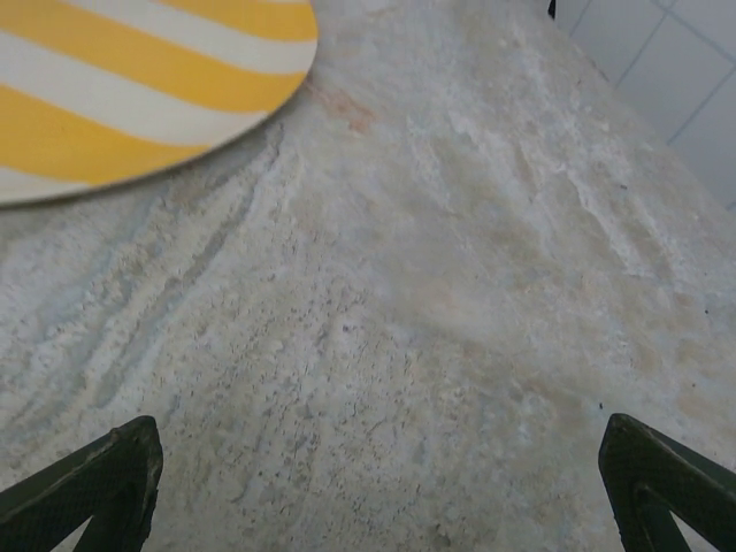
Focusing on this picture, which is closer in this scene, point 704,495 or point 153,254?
point 704,495

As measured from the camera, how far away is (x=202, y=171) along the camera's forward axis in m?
0.171

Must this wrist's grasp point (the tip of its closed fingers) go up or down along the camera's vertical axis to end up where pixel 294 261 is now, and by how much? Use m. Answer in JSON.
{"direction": "up", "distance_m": 0.040}

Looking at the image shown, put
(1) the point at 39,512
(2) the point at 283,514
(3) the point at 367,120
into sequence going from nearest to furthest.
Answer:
(1) the point at 39,512, (2) the point at 283,514, (3) the point at 367,120

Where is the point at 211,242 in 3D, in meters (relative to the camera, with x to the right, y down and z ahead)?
(-0.055, -0.012, 0.152)

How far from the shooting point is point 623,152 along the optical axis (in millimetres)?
234

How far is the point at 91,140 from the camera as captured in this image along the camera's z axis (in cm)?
16.2

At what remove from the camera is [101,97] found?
17.8 centimetres

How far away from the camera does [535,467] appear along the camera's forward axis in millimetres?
127

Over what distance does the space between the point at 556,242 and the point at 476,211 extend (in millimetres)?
35

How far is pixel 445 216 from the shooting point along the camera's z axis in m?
0.180

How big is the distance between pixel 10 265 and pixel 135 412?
0.064 metres

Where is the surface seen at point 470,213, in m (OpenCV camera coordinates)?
(0.040, -0.026, 0.184)

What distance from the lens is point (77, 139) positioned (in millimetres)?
161

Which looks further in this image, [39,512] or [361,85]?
[361,85]

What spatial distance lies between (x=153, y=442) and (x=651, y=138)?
0.276 metres

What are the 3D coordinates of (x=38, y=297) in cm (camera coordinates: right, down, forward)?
(-9.7, 0.6, 13.0)

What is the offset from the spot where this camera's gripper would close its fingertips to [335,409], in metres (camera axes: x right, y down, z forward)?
(-0.012, 0.003, 0.031)

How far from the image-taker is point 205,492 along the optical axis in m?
0.108

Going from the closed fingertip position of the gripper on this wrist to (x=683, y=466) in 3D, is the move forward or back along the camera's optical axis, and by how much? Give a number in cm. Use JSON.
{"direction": "back", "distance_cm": 2.5}

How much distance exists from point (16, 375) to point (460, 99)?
217mm

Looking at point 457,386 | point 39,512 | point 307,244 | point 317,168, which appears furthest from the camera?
point 317,168

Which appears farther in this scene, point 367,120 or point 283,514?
point 367,120

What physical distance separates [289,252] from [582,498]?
0.116 m

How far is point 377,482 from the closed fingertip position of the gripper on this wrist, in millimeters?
29

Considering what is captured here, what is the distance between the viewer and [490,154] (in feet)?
0.690

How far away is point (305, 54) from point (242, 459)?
17.9 cm
